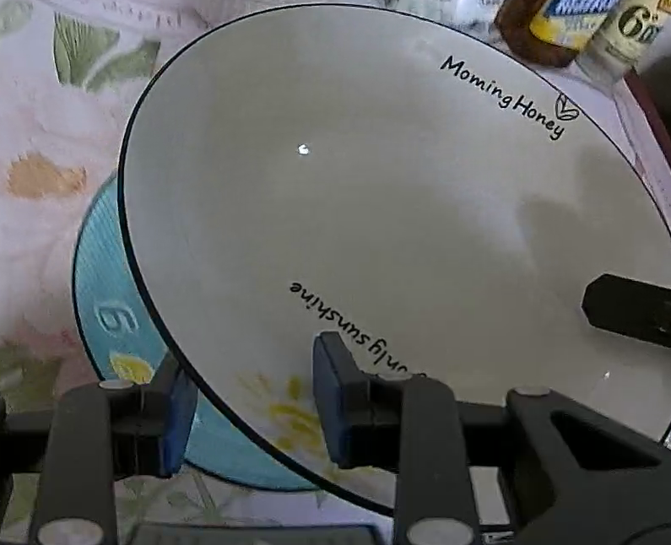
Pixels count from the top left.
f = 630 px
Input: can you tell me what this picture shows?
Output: a dark gripper is at the edge of a white dish with a black rim and printed words, which overlaps a blue one on a floral tablecloth, with bottles in the top corner.
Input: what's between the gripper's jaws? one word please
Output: plate
Input: Is the camera closer to the blue plate near (110,310) than to point (35,33)?
Output: Yes
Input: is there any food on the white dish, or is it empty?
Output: it's empty
Input: nearer the camera? point (437,447) or the large white plate near (405,226)
Output: point (437,447)
